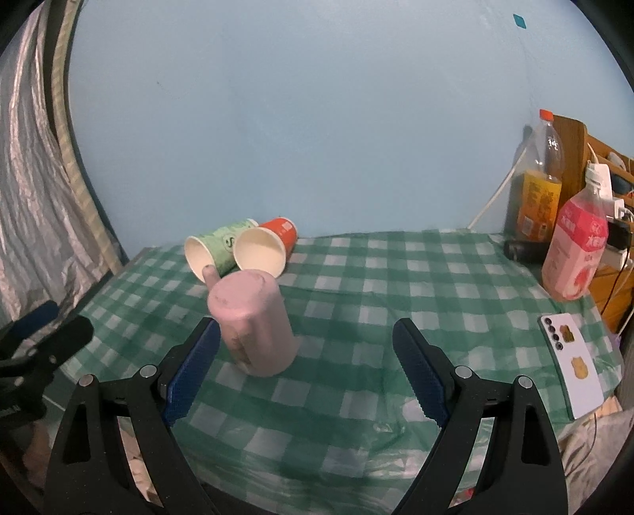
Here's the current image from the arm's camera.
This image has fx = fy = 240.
**Question:** Is the surface at (354,251) in excess of 200 mm from the lens?
**Answer:** Yes

**Question:** How much further from the lens than the surface at (322,403) is the surface at (259,206)?
**Answer:** Approximately 268 mm

**Question:** What distance is the surface at (210,251) from the camera at?
**Answer:** Approximately 354 mm

**Question:** Measure the straight-line distance from the surface at (322,403) to the surface at (301,318).
**Answer:** Approximately 122 mm

